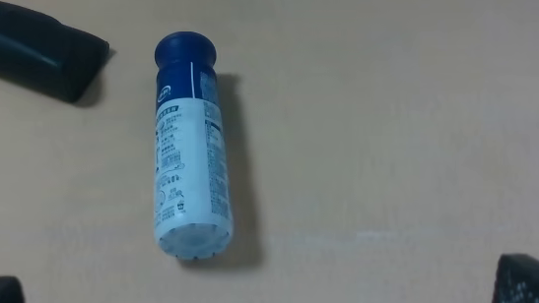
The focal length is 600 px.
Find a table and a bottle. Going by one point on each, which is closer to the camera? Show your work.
Table: pixel (387, 53), depth ≈ 54.6 cm
Bottle: pixel (191, 158), depth ≈ 38.7 cm
Depths: 38.7 < 54.6
Closer to the camera: bottle
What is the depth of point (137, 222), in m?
0.435
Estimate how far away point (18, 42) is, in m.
0.498
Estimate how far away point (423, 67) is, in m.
0.532
